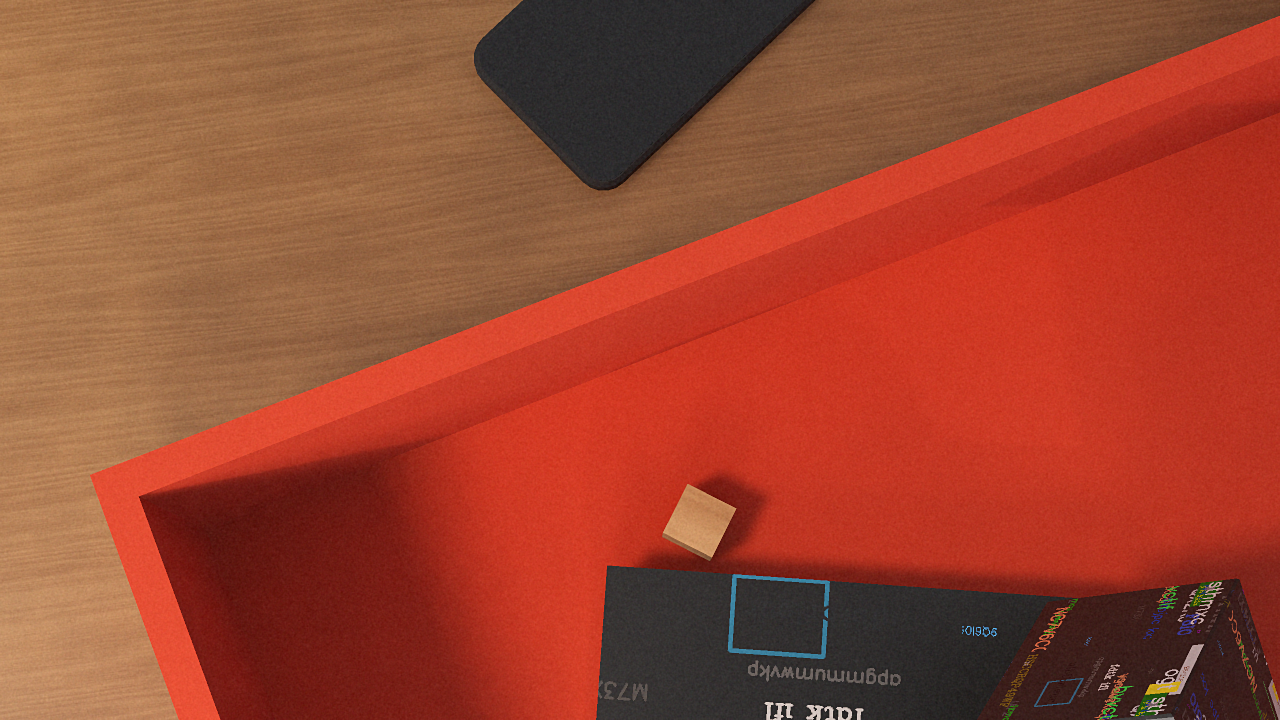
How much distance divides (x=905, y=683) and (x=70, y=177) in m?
0.327

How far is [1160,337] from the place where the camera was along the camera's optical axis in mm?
825

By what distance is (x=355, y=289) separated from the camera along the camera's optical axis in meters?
0.827

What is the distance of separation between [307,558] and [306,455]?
0.079 m

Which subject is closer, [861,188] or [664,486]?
[861,188]

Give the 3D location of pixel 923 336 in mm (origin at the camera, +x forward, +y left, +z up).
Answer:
(824, -95, 8)

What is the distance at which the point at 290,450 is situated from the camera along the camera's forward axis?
28.38 inches

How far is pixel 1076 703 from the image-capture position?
2.268ft

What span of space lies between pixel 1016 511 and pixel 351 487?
0.221 metres

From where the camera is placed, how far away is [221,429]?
27.52 inches

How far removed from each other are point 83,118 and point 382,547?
180 mm

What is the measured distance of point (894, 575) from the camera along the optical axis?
812mm

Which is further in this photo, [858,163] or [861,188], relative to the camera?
[858,163]

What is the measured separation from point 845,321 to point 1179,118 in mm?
132

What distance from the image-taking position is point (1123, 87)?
71.7 cm

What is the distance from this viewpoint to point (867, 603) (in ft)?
2.590

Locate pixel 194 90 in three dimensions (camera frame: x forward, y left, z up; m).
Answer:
(0.837, 0.152, 0.092)

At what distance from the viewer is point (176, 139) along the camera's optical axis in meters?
0.834

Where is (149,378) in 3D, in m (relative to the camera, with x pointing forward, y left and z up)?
(0.822, 0.165, -0.006)

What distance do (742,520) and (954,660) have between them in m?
0.084
